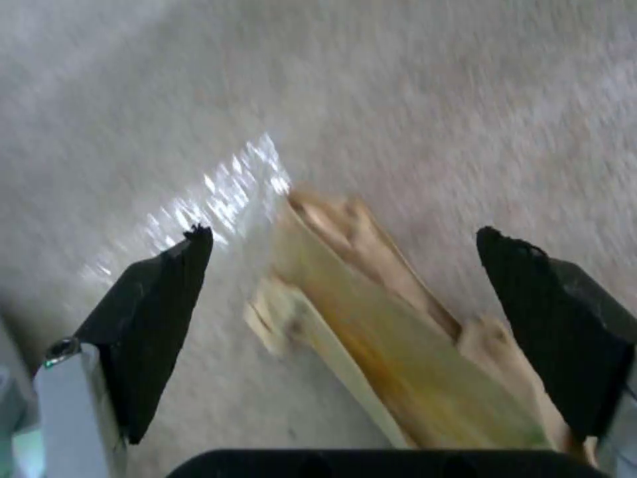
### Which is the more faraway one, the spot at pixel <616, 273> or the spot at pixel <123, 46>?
the spot at pixel <123, 46>

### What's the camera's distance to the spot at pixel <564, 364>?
3.3 inches

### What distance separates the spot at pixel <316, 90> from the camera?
8.1 inches

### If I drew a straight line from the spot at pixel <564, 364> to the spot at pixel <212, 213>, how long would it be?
7.2 inches

